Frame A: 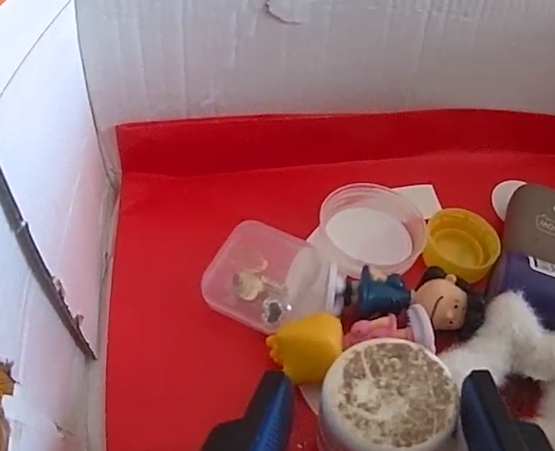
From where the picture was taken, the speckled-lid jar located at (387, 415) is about 3.9 inches away.
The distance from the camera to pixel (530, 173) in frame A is 8.1 inches.
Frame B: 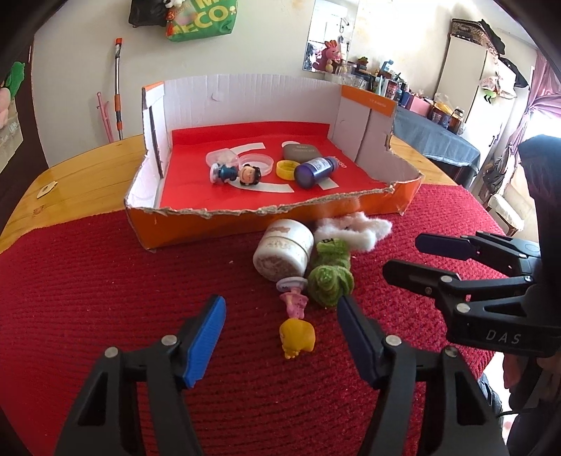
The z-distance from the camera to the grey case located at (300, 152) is 9.9 inches.
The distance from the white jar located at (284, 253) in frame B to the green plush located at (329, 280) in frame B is 1.2 inches.
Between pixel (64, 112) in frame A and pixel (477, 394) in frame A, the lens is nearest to pixel (477, 394) in frame A.
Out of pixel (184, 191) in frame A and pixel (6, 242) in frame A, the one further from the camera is pixel (184, 191) in frame A.
